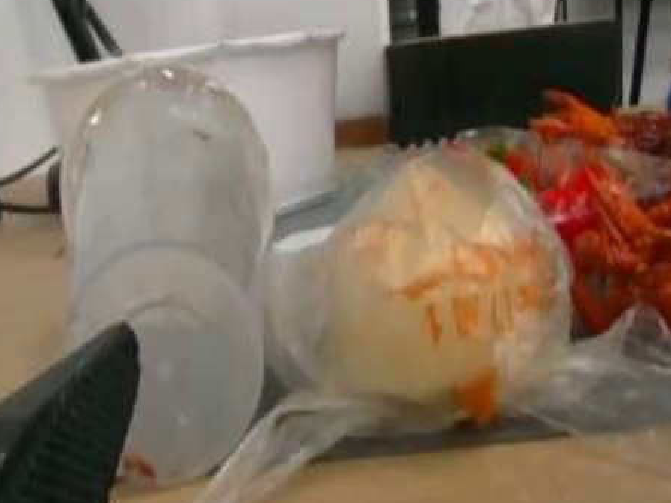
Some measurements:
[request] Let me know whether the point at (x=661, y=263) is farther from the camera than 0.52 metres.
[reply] No
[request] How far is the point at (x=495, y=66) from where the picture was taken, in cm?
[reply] 69.7
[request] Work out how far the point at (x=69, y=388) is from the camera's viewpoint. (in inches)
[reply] 4.1
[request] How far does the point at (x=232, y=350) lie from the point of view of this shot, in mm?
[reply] 202
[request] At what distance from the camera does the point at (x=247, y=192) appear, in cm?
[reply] 25.8
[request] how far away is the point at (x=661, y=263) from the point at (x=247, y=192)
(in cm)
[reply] 14.6
